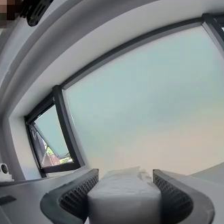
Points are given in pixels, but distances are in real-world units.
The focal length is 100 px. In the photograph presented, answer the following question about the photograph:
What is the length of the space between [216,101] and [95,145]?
1169mm

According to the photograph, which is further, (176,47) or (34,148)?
(34,148)

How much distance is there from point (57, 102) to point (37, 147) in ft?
3.013

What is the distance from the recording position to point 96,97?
1.006 metres

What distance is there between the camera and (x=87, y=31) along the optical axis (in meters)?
0.625

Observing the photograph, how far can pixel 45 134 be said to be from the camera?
4.889 feet

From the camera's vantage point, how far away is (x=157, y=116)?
769 millimetres

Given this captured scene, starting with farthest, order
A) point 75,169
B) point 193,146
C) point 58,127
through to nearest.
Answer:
point 58,127
point 75,169
point 193,146

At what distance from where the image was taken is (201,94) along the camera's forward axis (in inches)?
24.74

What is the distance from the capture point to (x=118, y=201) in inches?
2.29

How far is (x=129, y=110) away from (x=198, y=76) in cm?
65.1

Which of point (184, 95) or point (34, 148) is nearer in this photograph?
point (184, 95)

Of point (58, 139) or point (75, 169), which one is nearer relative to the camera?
point (75, 169)

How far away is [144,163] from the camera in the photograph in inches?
31.29

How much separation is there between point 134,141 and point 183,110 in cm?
47.4

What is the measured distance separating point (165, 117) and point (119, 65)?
617mm

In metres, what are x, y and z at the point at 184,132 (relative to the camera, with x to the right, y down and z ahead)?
(0.566, 0.150, 0.676)

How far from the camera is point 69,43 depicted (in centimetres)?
68.8

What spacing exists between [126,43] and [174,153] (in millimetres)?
1026

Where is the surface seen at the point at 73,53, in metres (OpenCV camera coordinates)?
(-0.312, -0.470, 0.765)

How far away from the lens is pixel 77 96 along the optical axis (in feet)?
3.628

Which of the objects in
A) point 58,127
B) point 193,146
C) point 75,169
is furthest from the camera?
point 58,127

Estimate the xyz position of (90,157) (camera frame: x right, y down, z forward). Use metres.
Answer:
(-0.237, 0.481, 1.025)
